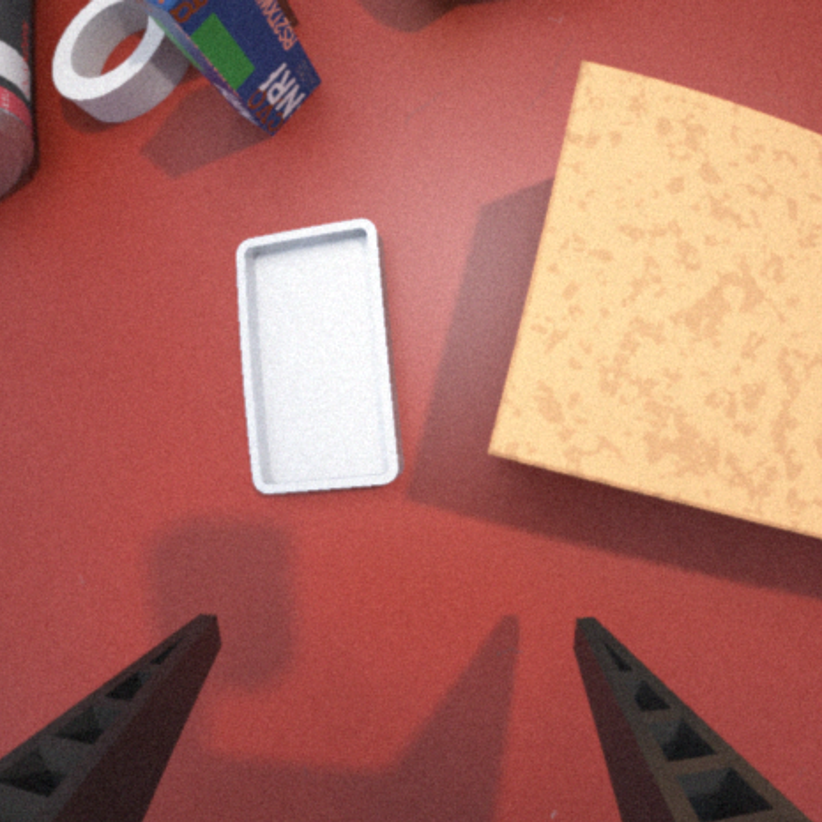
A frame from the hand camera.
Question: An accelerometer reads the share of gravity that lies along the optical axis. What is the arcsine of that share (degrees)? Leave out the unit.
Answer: 81

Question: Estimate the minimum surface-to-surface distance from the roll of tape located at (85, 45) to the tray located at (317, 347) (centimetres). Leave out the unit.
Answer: 7

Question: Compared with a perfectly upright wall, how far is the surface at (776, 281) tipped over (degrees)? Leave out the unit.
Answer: 90

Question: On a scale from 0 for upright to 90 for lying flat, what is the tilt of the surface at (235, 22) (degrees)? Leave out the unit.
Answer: 0

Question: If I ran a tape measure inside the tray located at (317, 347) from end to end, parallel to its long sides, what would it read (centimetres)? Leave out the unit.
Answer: 6

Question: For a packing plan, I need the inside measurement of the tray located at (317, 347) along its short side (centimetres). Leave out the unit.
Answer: 3

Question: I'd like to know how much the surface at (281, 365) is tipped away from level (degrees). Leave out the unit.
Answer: 0

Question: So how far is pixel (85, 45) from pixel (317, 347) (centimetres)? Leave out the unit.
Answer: 14

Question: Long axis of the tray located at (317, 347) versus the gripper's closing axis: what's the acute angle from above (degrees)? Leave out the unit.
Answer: 85

